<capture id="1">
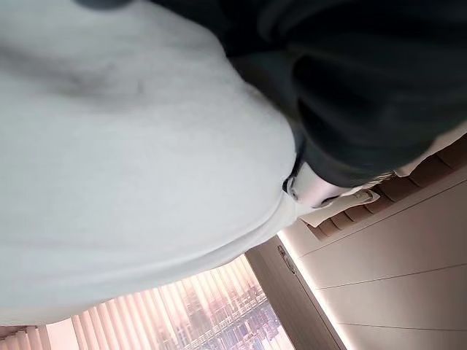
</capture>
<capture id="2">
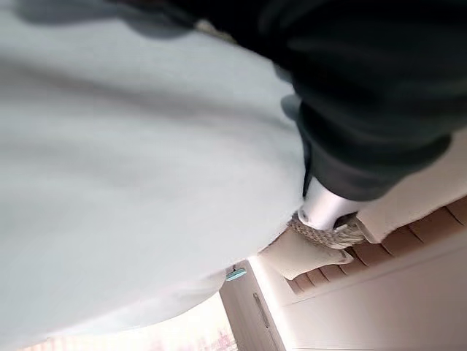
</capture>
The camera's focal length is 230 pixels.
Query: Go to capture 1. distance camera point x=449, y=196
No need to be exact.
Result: Its depth is about 102 cm.
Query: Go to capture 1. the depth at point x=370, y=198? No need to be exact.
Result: 120 cm from the camera.
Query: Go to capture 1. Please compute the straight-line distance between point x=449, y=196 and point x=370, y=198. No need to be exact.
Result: Close to 31 cm.
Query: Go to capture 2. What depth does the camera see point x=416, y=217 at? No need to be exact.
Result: Point x=416, y=217 sits about 89 cm away.
